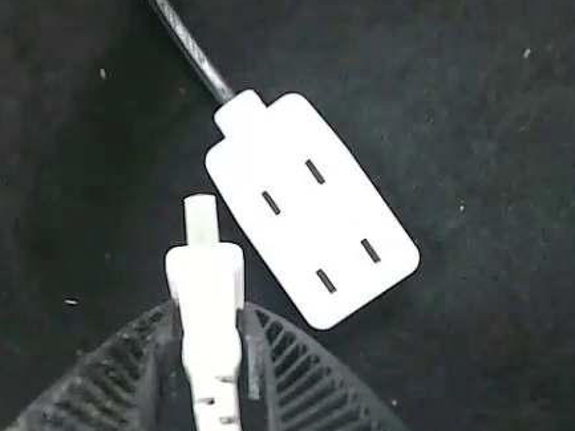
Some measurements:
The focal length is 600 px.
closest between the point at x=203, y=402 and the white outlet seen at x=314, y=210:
the point at x=203, y=402
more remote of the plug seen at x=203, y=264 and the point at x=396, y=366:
the point at x=396, y=366
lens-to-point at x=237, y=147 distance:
146 mm
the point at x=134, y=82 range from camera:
155 mm
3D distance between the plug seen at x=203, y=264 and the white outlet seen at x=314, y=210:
32 mm
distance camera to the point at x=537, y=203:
157 mm
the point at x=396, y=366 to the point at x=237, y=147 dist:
70 mm
